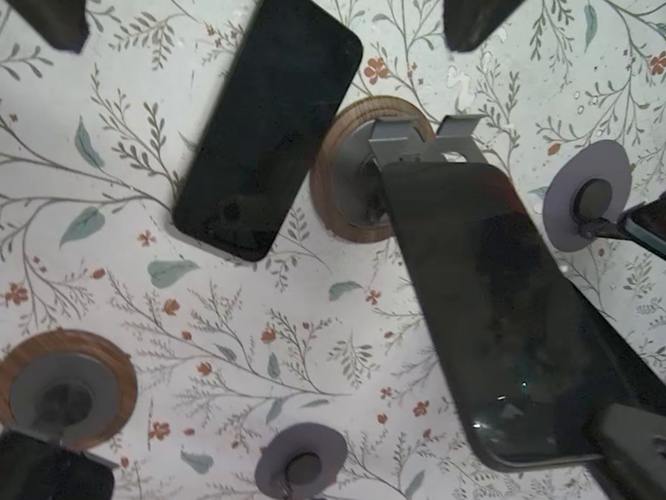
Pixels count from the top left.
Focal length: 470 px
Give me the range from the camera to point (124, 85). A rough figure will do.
256 mm

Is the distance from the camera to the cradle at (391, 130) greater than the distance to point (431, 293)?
Yes

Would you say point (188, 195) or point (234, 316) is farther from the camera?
Point (234, 316)

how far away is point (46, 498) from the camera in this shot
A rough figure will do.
218 mm

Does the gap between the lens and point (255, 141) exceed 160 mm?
Yes

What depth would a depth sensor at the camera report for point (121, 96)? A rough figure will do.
257 mm

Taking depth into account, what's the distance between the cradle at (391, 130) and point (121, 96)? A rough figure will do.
154 mm

